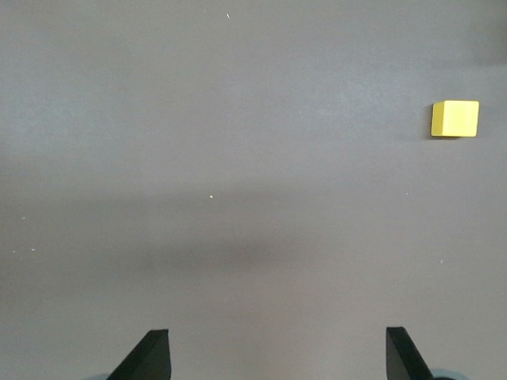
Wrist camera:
For a 10 cm opening, is the yellow cube at 455,118 narrow enough? Write 1 for yes and 0 for no.
1
For this image, determine the depth of the yellow cube at 455,118. A rough figure will do. Answer in a sentence.
That's 52 cm.
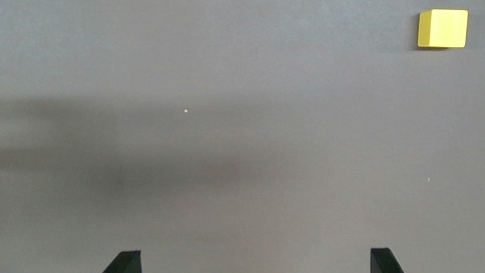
For this image, determine the depth of the yellow cube at 443,27. A rough figure will do. Answer in a sentence.
That's 52 cm.
